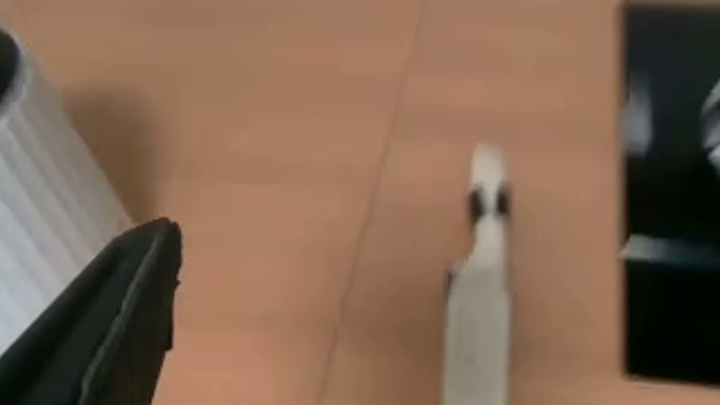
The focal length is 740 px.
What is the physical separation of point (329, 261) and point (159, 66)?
0.28 meters

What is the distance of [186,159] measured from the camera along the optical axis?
0.62 metres

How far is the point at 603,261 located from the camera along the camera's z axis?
50.3cm

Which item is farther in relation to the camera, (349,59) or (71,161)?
(349,59)

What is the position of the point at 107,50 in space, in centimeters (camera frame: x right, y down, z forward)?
(-23.4, -14.0, 71.9)

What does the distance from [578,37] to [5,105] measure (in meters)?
0.46

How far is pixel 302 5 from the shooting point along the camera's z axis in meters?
0.72

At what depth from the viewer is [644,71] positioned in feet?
2.00

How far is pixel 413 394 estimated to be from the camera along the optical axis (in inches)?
18.17

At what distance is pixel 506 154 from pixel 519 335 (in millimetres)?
158

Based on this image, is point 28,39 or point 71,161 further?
point 28,39

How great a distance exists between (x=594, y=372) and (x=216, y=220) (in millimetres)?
299

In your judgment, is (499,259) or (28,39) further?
(28,39)

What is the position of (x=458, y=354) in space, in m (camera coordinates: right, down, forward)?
(0.064, 0.098, 0.464)

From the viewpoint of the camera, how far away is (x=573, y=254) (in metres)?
0.51

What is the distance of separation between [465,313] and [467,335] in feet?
0.05

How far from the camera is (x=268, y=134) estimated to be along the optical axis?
622 millimetres

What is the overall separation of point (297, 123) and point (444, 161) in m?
0.13

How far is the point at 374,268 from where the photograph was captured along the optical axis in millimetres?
526

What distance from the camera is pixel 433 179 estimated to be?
1.866ft

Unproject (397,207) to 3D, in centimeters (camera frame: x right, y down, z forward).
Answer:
(2.9, 0.4, 55.6)
